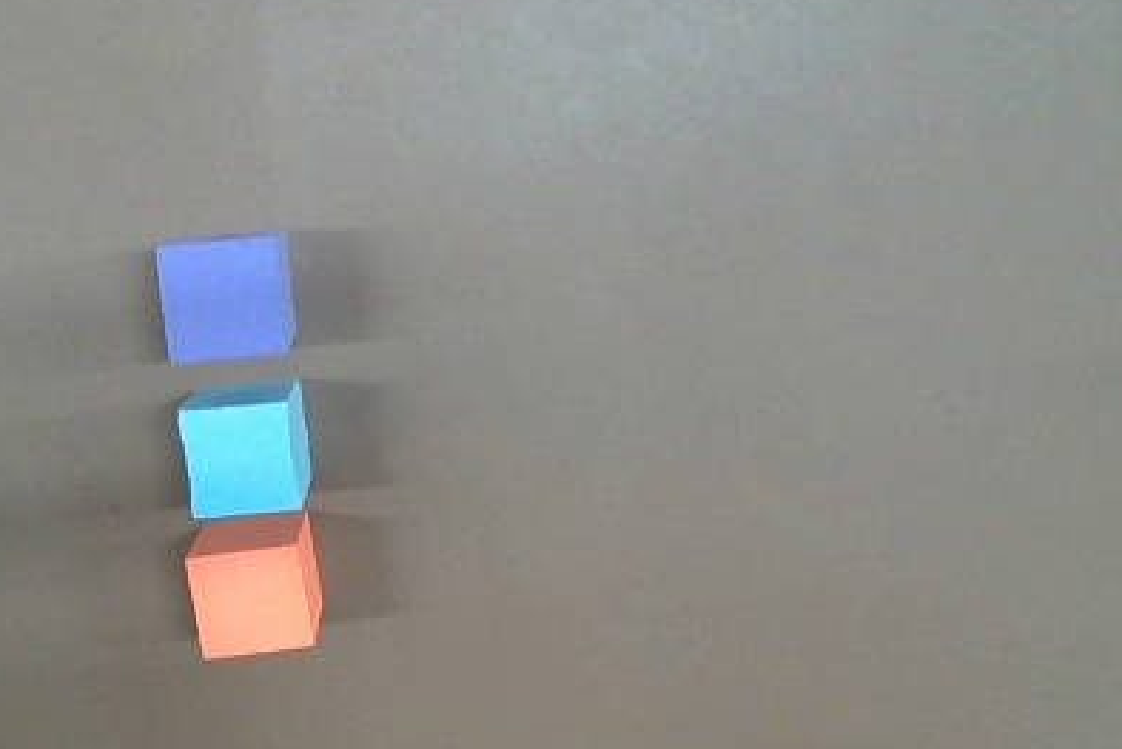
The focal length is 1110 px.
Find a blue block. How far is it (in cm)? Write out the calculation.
Pixel: (226, 286)
Edges: (164, 304), (291, 291)
Apparent size = √((291 - 164)² + (304 - 291)²) = 128 px
Physical size ≈ 6.4 cm
Depth = focal length · physical size / apparent size = 1110 · 6.4 / 128 = 55.5 cm
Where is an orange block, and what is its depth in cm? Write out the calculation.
Pixel: (252, 568)
Edges: (192, 592), (316, 577)
Apparent size = √((316 - 192)² + (592 - 577)²) = 125 px
Physical size ≈ 6.8 cm
Depth = focal length · physical size / apparent size = 1110 · 6.8 / 125 = 60.4 cm
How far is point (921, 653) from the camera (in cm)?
68.7
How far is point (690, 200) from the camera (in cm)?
61.3
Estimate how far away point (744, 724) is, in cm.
69.7
